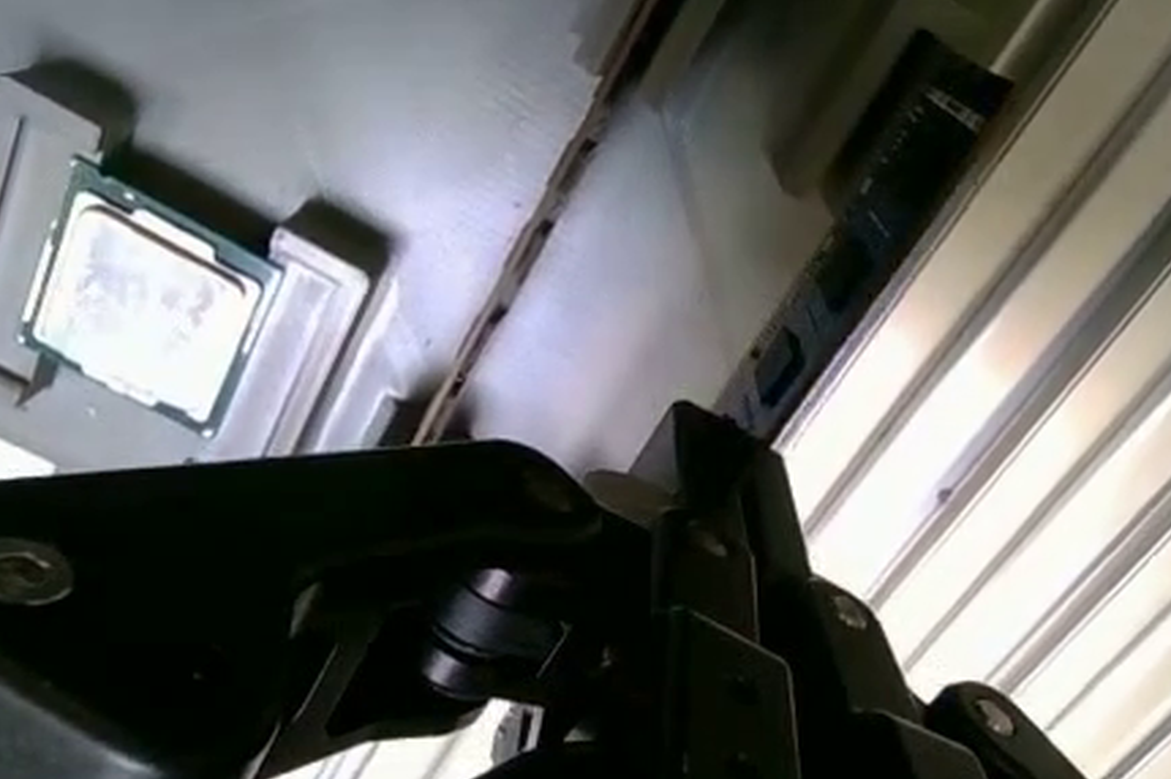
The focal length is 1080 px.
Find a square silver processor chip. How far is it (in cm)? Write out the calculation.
Position in the image: (142, 309)
Edges: (50, 265), (246, 347)
Size in pixels = √((246 − 50)² + (347 − 265)²) = 212 px
True size ≈ 3.5 cm
Distance from the camera = focal length × true size / size in pixels = 1080 × 3.5 / 212 = 17.8 cm
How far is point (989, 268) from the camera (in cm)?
19.9
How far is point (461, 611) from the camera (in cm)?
10.4
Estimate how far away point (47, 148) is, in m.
0.175
